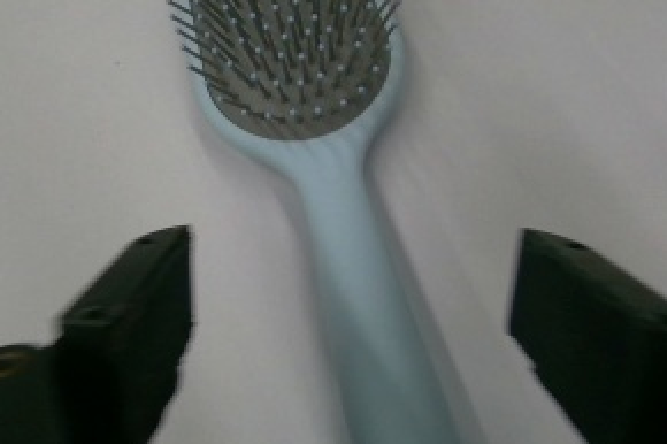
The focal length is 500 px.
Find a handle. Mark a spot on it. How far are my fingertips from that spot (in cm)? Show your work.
Where the fingertips would meet: at (342, 250), depth ≈ 11.2 cm
Handle: at (403, 433), depth ≈ 13.6 cm
Forward = object depth - fingertip depth = 13.6 - 11.2 = 2.4 cm
Right of the fingertips ≈ 1.9 cm
Down from the fingertips ≈ 5.1 cm
Distance = sqrt(forward^2 + right^2 + down^2) = sqrt(2.4^2 + 1.9^2 + 5.1^2) = 5.9 cm
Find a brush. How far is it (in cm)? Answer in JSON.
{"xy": [284, 8], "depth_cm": 15.1}
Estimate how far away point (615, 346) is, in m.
0.07
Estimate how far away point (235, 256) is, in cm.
17.0
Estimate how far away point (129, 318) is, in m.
0.07
